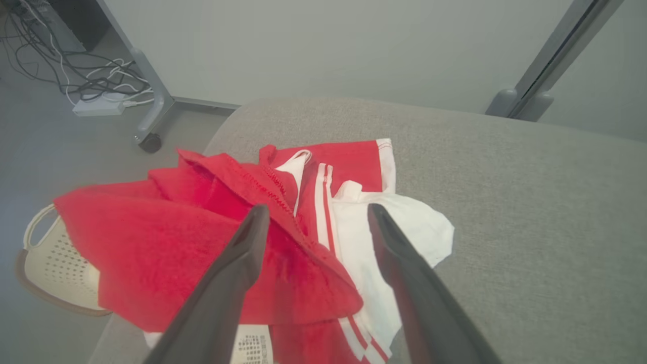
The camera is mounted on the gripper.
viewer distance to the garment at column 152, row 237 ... 13.5 centimetres
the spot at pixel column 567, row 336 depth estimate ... 17.3 centimetres
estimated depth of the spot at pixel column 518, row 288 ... 19.3 centimetres
